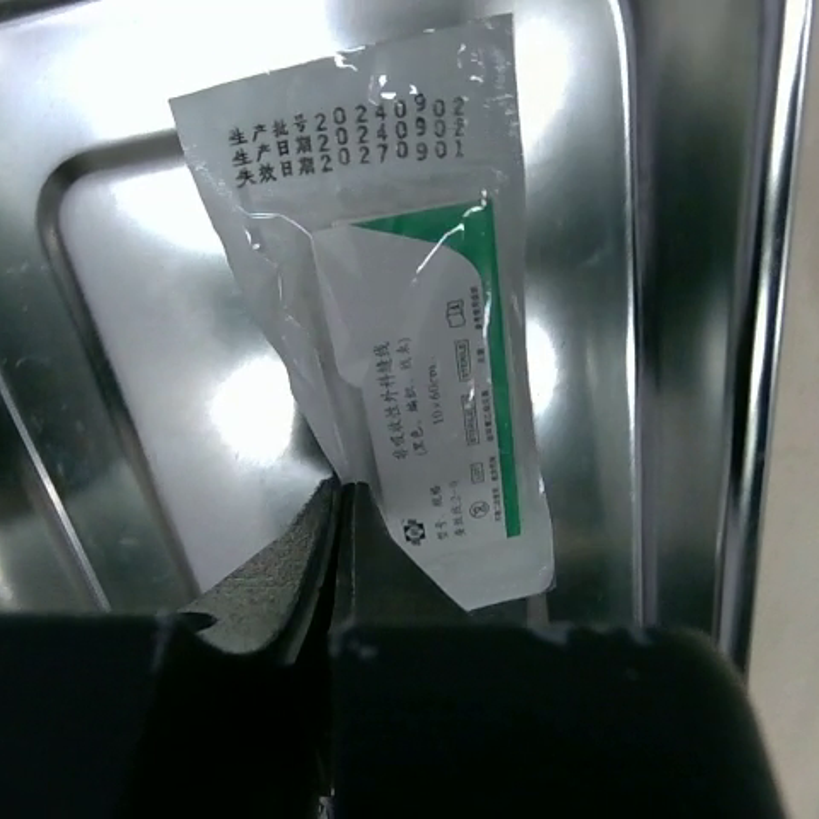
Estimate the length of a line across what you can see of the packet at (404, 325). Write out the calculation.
Actual size: about 11.0 cm
Opposite edges: (339, 53), (472, 608)
Apparent size = sqrt((472 - 339)^2 + (608 - 53)^2) = 571 px
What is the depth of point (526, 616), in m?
0.166
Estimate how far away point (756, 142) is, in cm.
11.4
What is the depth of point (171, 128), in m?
0.116
